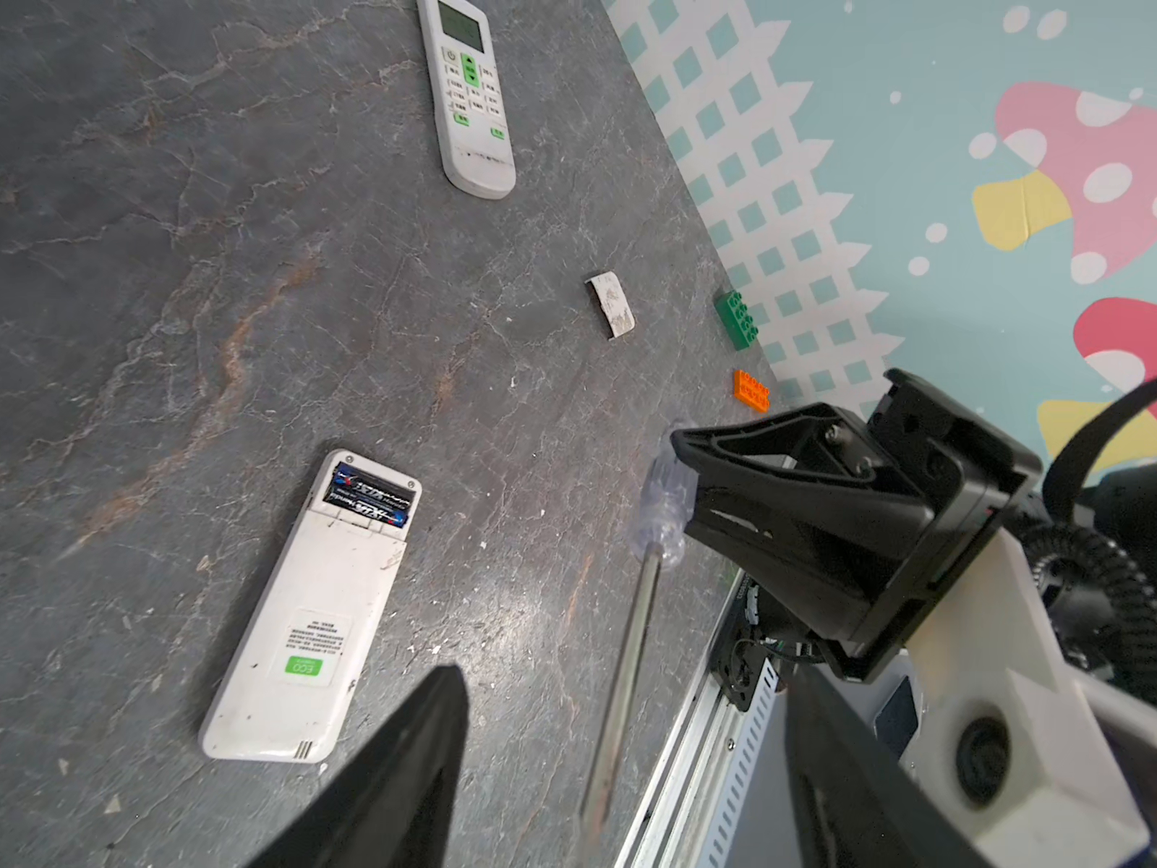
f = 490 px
Question: Shifting my gaze from the white remote control at (281, 703) to the orange brick at (749, 390) in this shot, do my eyes move right or left?
Answer: Right.

Question: If this photo were mirrored by mistake, on which side of the white remote control at (281, 703) would the orange brick at (749, 390) appear, right or left?
Answer: Left.

Question: Suppose a sound pulse were emitted from the camera. Which would it hit sooner, the white remote control at (281, 703) or the orange brick at (749, 390)?
Answer: The white remote control.

